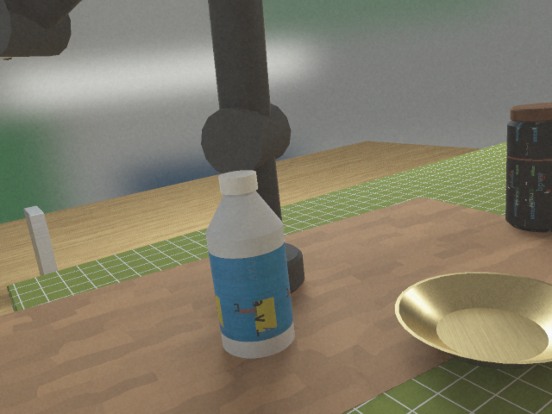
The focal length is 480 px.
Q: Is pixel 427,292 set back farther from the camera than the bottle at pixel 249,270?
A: Yes.
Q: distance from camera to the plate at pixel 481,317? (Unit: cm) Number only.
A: 40.5
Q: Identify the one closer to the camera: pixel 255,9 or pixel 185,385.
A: pixel 185,385
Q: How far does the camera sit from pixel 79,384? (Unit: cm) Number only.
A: 38.2
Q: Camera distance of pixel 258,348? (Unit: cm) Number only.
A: 38.8
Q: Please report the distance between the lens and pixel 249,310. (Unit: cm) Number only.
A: 37.9
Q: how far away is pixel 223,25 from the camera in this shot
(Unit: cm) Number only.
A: 43.5
